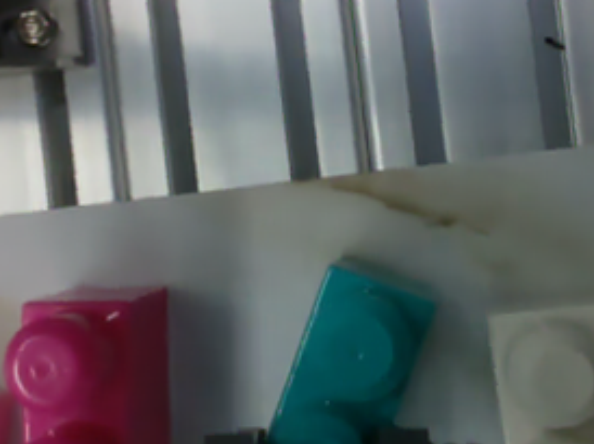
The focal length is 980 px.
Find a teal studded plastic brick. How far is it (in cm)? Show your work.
Location: (373, 317)
Endpoints: (294, 364), (398, 403)
Span in pixels = √((398 - 294)² + (403 - 364)²) = 111 px
Real span ≈ 2.7 cm
Depth = focal length · real span / span in pixels = 980 · 2.7 / 111 = 23.8 cm
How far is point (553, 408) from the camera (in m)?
0.258
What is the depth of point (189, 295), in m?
0.310
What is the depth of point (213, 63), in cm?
31.3
